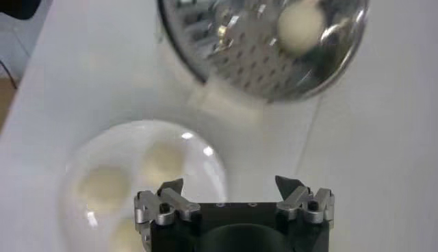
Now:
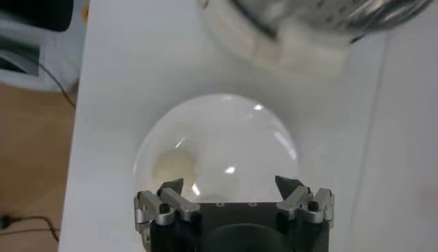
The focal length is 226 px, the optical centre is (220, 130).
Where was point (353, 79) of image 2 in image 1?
[286, 125]
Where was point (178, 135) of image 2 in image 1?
[113, 153]
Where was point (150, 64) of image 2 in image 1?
[98, 81]
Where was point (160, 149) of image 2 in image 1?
[91, 164]
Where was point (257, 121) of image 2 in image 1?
[191, 150]
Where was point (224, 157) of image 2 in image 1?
[156, 179]
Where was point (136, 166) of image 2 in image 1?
[62, 177]
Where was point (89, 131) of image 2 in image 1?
[18, 135]
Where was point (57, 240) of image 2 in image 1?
out of view
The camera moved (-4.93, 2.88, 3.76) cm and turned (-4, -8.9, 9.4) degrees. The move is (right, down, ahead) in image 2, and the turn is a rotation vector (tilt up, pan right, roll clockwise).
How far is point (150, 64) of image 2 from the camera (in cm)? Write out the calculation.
Match in image 1: (98, 81)
Lens distortion: small
With the camera's turn undone = (98, 81) rotated by (4, 8.9, -9.4) degrees = (132, 85)
Parallax in y = 85 - 64 = 21 px
Pixels from centre = 85 - 130 = -45 px
Depth = (focal length * move down - pixels from centre * move ahead) / parallax = (226 * 2.88 - (-45) * 3.76) / 21 = (650.88 - (-169.2)) / 21 = 820.08 / 21 = 39.1 cm
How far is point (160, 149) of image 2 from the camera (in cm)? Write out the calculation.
Match in image 1: (91, 164)
Lens distortion: small
With the camera's turn undone = (91, 164) rotated by (4, 8.9, -9.4) degrees = (140, 162)
Parallax in x = 140 - 160 = -20 px
Pixels from centre = 140 - 220 = -80 px
Depth = (focal length * move right - pixels from centre * move ahead) / parallax = (226 * (-4.93) - (-80) * 3.76) / (-20) = (-1114.18 - (-300.8)) / (-20) = -813.38 / (-20) = 40.7 cm
